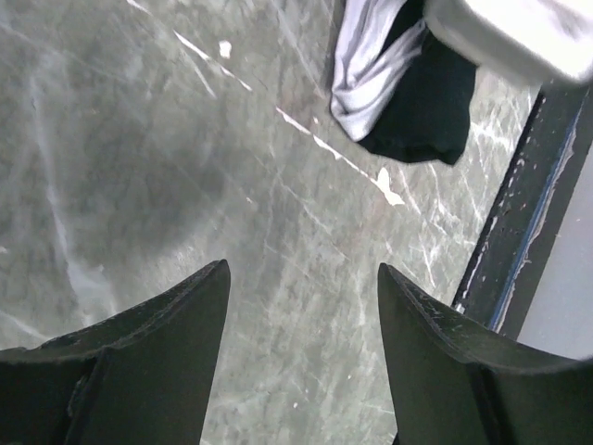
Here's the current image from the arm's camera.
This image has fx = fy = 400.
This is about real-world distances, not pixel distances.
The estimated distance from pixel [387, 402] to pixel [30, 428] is 29.4 centimetres.
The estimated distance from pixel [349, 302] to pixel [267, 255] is 7.4 centimetres.
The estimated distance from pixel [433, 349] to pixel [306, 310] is 17.2 centimetres.
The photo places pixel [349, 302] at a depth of 26.3 centimetres.
